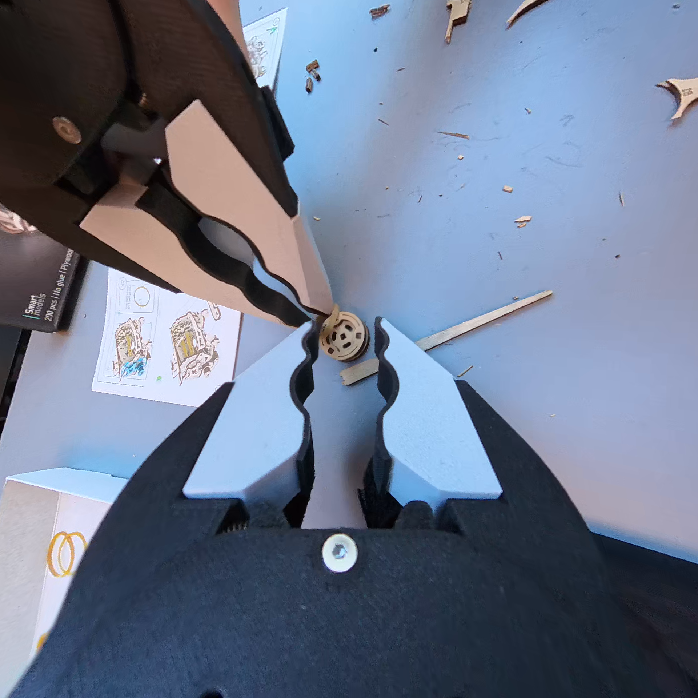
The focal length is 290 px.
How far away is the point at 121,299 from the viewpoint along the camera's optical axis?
0.237 metres

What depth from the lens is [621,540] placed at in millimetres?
107

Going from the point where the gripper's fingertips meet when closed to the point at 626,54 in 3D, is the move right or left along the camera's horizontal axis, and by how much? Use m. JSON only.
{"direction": "right", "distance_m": 0.126}

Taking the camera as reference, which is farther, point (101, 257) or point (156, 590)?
point (101, 257)

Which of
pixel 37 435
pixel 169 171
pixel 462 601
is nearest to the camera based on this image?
pixel 462 601

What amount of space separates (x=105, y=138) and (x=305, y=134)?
0.134 meters

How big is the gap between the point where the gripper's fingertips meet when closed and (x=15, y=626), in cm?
31.3

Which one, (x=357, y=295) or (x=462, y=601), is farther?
(x=357, y=295)

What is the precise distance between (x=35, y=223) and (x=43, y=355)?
9.67 inches

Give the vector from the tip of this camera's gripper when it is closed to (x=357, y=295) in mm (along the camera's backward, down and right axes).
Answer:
(-11, -16, 5)

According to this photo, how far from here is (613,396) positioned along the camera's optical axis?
115 millimetres

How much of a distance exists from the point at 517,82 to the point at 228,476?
21.7 cm

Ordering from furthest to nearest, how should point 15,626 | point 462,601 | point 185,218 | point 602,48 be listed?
point 15,626 → point 602,48 → point 185,218 → point 462,601

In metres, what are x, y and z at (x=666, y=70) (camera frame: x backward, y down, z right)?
(-0.126, -0.120, 0.137)

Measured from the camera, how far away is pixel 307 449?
0.073m

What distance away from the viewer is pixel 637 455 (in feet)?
0.358

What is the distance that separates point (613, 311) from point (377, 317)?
97mm

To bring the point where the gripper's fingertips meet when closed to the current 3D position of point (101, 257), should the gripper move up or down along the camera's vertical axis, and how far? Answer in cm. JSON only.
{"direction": "up", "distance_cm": 2.1}

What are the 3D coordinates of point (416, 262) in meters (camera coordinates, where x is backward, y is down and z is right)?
(-0.154, -0.045, 0.036)

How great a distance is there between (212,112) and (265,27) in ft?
0.788

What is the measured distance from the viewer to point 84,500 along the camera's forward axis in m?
0.216

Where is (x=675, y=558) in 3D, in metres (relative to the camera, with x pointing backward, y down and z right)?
(-0.099, 0.071, 0.110)

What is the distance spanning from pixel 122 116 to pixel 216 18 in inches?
1.40

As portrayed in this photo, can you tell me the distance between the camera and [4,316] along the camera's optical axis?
22.6 centimetres

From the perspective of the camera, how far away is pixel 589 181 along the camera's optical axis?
0.130m

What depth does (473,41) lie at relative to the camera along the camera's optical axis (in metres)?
0.162
